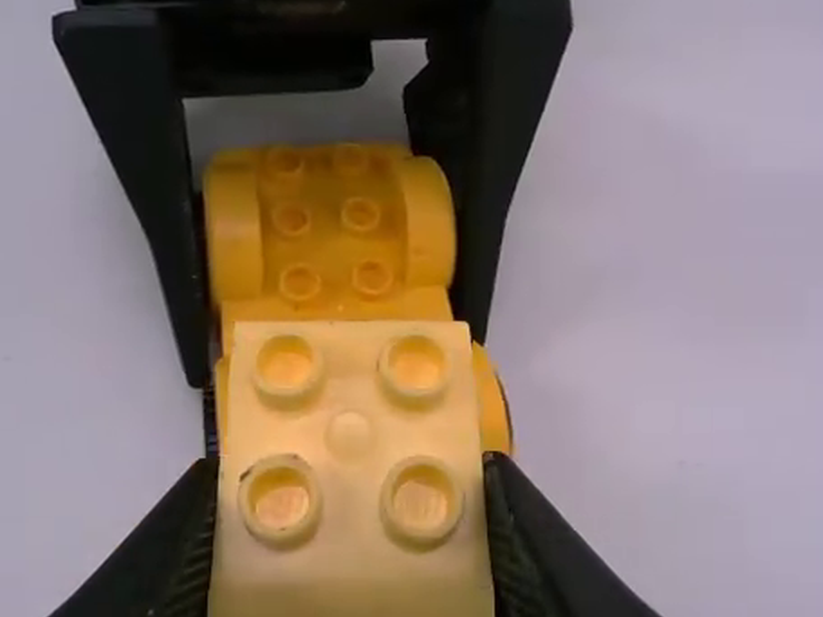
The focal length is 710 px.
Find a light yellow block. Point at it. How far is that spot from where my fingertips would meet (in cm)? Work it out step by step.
Where the fingertips would meet: at (350, 494), depth ≈ 9.5 cm
Light yellow block: at (352, 525), depth ≈ 8.2 cm
Ahead = object depth - fingertip depth = 8.2 - 9.5 = -1.3 cm
Right of the fingertips ≈ 0.0 cm
Down from the fingertips ≈ -0.1 cm
Total distance = sqrt(ahead^2 + right^2 + down^2) = sqrt((-1.3)^2 + 0.0^2 + (-0.1)^2) = 1.3 cm
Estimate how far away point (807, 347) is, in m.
0.19
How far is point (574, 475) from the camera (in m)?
0.16
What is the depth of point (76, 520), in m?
0.15
